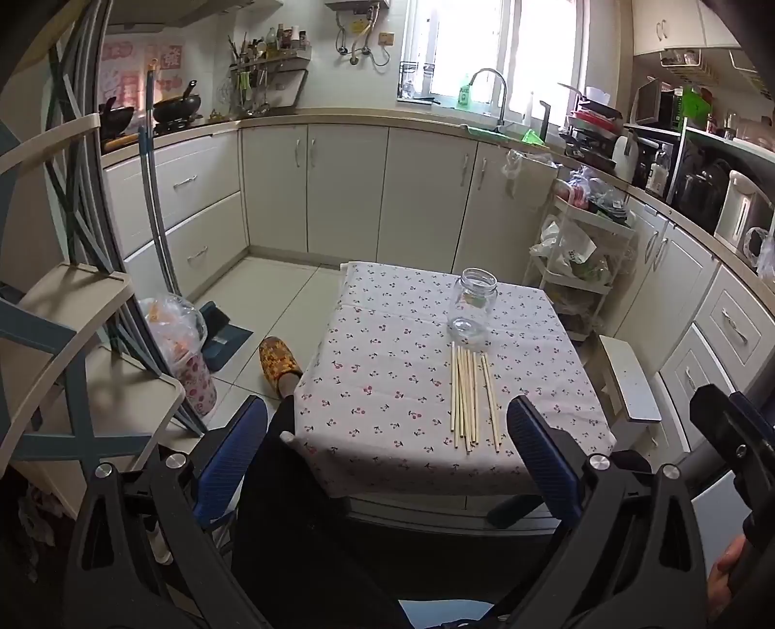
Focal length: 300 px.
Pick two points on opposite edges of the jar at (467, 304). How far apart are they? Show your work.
Real size ≈ 8.1 cm
Edges: (450, 299), (491, 311)
Size in the image = √((491 − 450)² + (311 − 299)²) = 43 px
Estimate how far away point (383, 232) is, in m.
1.376
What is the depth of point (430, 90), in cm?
139.6
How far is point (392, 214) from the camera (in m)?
1.310
